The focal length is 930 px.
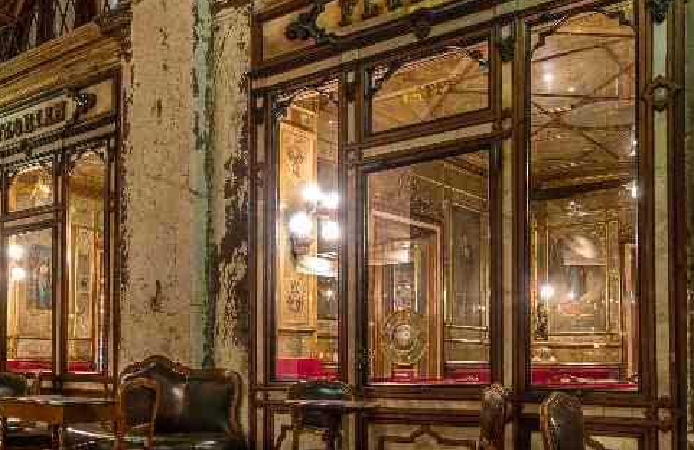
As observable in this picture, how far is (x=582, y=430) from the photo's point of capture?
394 cm

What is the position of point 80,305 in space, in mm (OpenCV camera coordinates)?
(-2713, 817, 9271)

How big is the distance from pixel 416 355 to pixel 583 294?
9.03 ft

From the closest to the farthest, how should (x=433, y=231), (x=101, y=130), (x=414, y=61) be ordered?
(x=414, y=61), (x=101, y=130), (x=433, y=231)

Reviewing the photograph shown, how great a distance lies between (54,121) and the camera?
28.0 ft

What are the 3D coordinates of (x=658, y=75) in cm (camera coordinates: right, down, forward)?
(152, -73, 464)

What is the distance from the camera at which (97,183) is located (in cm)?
874

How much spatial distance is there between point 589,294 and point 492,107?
6.39 m

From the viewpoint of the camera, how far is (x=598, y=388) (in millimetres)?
4767

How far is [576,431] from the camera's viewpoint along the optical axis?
3.87 meters

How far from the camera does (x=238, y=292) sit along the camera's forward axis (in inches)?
258

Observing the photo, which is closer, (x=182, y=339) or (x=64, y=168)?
(x=182, y=339)

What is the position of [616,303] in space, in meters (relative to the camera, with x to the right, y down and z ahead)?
(3.10, 0.90, 11.00)

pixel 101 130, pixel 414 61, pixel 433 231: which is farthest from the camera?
pixel 433 231

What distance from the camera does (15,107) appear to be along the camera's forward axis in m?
9.00

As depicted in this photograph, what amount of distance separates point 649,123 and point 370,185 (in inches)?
77.3

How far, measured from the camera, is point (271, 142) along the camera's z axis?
21.4ft

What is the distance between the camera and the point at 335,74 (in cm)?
616

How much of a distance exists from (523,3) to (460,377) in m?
5.13

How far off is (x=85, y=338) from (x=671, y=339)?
635 cm

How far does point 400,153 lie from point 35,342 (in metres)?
5.23

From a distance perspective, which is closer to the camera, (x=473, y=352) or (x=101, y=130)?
(x=101, y=130)

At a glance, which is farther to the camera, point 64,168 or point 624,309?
point 624,309
